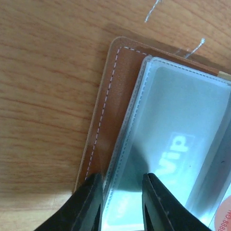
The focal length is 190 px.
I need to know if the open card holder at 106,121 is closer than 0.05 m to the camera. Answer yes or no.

No

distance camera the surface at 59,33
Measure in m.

0.074

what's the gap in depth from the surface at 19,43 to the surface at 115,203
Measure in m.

0.027

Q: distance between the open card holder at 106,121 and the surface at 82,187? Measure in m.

0.030

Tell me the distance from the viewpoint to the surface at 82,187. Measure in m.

0.077

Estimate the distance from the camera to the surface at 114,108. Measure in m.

0.086

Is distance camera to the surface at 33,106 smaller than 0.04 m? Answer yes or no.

No

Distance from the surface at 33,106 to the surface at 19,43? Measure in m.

0.025

